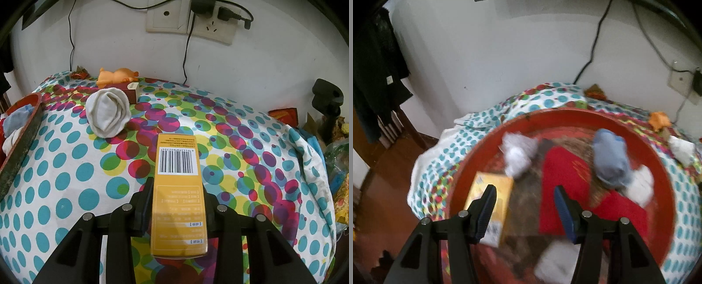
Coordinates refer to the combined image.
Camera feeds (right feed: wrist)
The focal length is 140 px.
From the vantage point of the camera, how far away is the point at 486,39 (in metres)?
0.33

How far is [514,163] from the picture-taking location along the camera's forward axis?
17.4 centimetres

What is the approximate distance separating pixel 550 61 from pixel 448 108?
63.4 cm

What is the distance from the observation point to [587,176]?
14.6cm

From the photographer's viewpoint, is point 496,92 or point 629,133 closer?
point 629,133

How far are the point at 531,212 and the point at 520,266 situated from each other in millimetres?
73

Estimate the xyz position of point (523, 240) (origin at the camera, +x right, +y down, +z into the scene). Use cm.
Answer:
(-0.5, 11.7, 12.9)

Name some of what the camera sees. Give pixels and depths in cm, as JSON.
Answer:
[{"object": "envelope", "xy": [562, 175], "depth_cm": 13.3}, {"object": "box", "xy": [500, 200], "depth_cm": 14.0}]

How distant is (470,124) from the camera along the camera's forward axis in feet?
1.71

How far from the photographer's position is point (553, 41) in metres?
0.28

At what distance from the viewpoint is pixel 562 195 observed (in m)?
0.10

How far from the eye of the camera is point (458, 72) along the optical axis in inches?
18.41

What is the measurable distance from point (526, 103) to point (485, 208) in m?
0.26

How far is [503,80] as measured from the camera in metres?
0.44

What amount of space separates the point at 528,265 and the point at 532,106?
0.941ft

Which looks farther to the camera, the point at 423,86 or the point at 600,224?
the point at 423,86

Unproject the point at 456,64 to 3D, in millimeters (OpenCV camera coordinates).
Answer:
(-292, -331, 434)

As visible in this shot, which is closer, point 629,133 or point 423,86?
point 629,133
